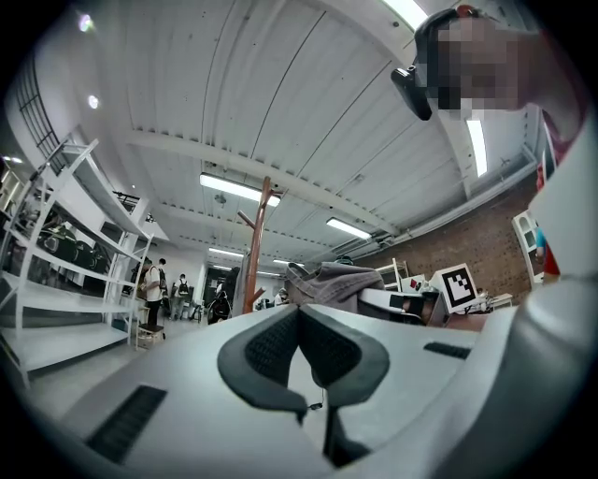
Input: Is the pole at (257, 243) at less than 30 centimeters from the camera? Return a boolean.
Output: False
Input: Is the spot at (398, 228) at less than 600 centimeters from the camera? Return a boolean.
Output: True
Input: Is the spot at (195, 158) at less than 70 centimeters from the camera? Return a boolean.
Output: False
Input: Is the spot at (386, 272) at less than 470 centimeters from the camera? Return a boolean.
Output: True
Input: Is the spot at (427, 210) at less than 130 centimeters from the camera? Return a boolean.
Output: False
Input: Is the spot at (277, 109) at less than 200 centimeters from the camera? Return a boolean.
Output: True
